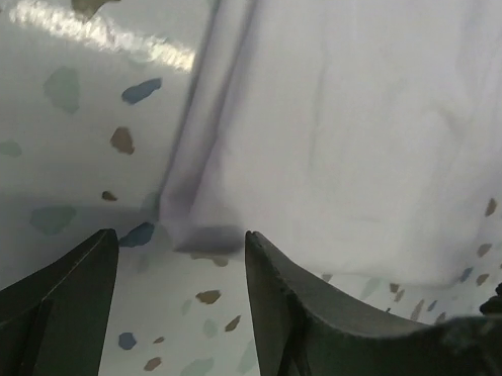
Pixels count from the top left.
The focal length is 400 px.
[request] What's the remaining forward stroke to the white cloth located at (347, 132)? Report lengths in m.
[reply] 0.057 metres
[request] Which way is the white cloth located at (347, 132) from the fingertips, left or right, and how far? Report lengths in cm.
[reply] right by 7.7 centimetres
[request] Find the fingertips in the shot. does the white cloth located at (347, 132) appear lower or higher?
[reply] higher
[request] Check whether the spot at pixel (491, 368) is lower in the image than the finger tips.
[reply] yes
